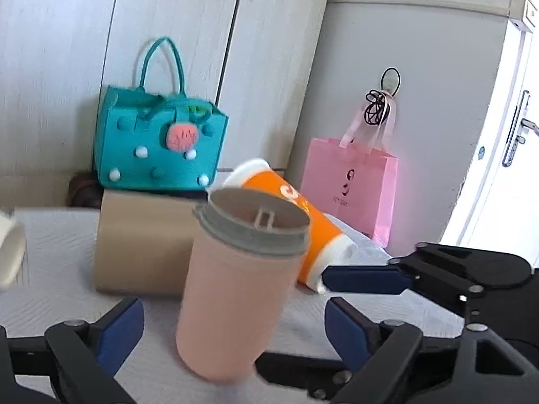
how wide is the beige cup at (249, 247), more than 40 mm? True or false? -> true
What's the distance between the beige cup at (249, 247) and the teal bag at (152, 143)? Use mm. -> 699 mm
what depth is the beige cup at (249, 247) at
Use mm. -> 184 mm
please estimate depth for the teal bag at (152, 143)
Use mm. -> 836 mm
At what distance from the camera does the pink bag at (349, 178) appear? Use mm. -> 1044 mm
